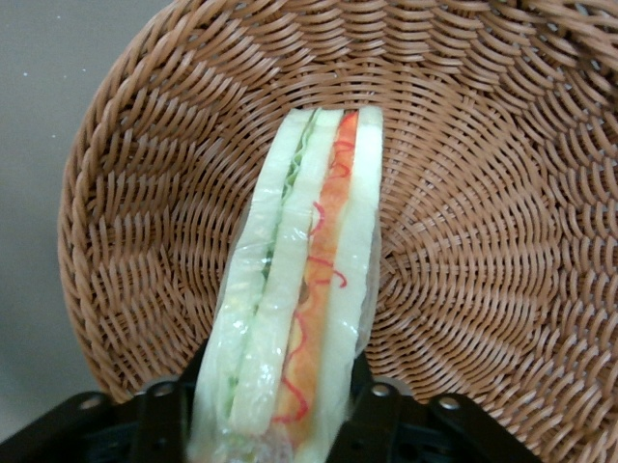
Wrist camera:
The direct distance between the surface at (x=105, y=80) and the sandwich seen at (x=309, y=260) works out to 12 cm.
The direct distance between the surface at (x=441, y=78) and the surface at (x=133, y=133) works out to 15 cm.
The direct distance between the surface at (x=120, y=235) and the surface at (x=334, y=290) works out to 12 cm.
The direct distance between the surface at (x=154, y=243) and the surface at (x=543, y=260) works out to 21 cm.
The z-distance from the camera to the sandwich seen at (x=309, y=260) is 14 cm.
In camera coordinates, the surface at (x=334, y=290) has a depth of 13 cm.
